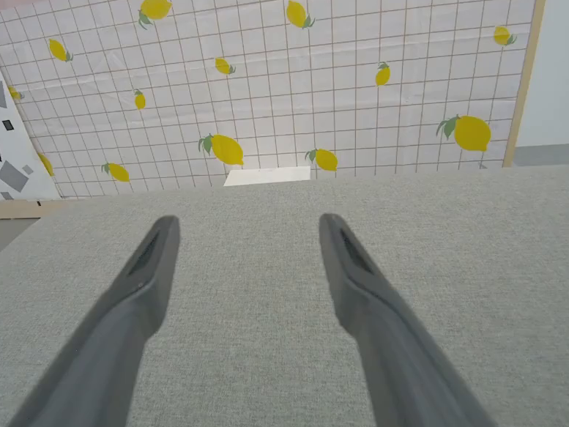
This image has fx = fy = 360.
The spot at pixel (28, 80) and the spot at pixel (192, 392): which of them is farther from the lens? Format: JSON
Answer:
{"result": "spot at pixel (28, 80)"}
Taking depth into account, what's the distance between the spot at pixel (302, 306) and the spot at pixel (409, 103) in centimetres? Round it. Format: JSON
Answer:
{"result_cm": 75}
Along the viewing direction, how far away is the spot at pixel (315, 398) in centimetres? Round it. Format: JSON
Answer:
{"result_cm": 20}
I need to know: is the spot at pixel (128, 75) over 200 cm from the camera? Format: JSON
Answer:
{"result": false}
